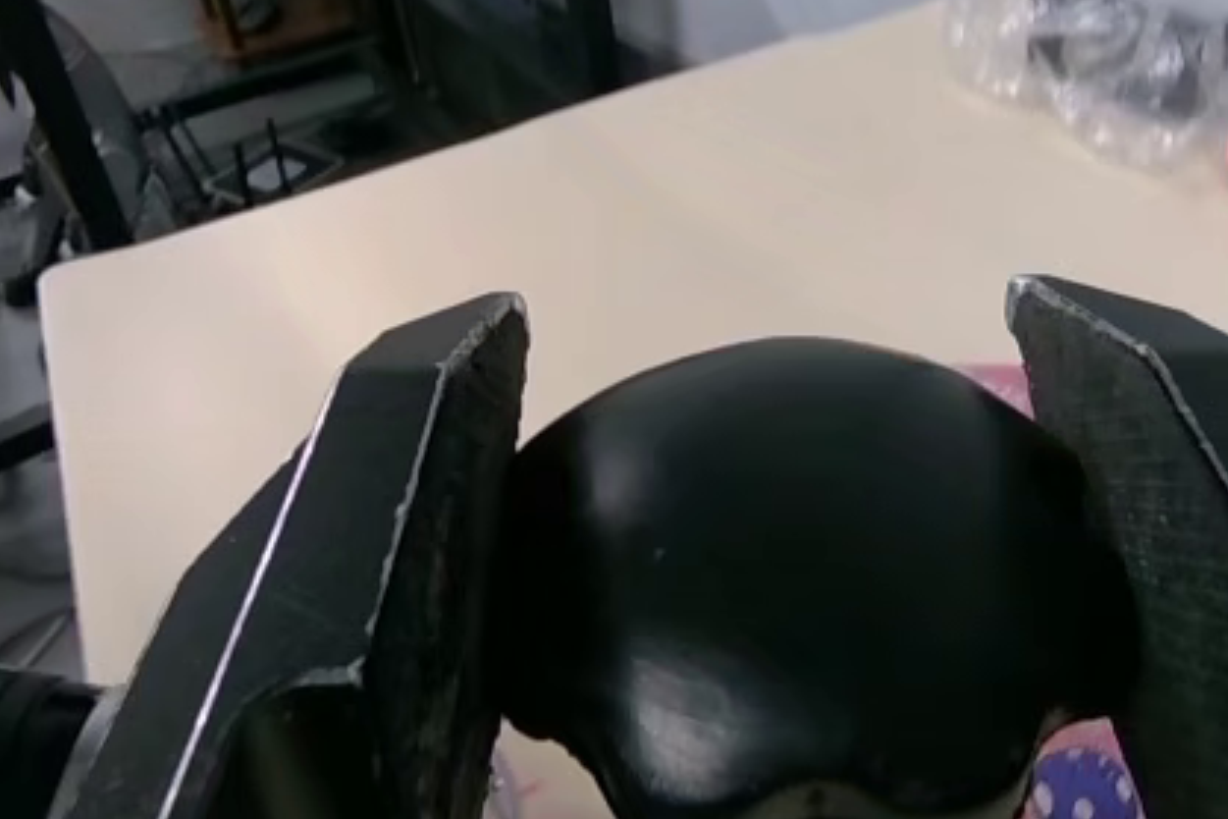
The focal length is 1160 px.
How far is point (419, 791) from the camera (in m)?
0.063
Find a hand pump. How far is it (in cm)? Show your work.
Location: (784, 584)
Opposite edges: (496, 652), (1135, 652)
Size in pixels = 1135 - 496 = 639 px
Actual size ≈ 4.2 cm
Depth = focal length · actual size / size in pixels = 1160 · 4.2 / 639 = 7.6 cm
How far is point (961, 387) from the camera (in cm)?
8.5
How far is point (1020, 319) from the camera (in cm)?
9.6
